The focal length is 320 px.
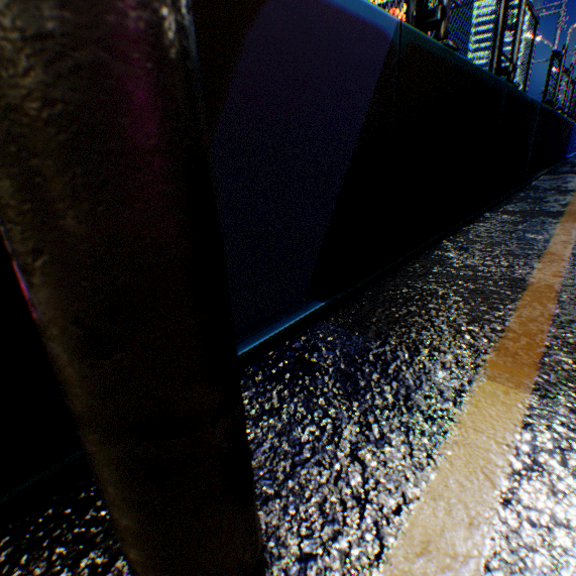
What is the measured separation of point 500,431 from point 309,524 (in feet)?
1.85

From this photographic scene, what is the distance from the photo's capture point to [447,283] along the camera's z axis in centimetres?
178

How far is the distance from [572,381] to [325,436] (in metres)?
0.82

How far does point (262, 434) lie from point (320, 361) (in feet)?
1.22

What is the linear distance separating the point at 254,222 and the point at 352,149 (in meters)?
0.74

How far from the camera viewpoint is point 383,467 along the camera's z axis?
2.59 feet

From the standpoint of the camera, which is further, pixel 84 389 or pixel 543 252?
pixel 543 252

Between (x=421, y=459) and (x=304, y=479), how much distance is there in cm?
29

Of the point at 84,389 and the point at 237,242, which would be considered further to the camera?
the point at 237,242

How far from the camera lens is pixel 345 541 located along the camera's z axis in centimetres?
65

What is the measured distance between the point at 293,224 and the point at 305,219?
0.08 m

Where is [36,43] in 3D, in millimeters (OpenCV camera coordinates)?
(-167, -163, 213)

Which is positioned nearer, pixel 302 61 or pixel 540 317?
pixel 302 61

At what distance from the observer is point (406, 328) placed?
137 cm

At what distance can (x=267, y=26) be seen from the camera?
108 centimetres

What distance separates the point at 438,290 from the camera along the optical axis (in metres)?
1.72

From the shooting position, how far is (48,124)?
231mm

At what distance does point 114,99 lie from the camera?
0.24 metres

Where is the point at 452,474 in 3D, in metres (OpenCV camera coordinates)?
(0.38, 0.43, 0.76)

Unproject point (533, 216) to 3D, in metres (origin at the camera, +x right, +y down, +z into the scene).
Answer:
(2.53, -0.74, 3.25)

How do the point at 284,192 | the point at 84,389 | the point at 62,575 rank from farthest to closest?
the point at 284,192 → the point at 62,575 → the point at 84,389

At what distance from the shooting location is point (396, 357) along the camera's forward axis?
3.90 feet

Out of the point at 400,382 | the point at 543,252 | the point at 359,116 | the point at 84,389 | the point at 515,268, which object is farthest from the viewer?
the point at 543,252
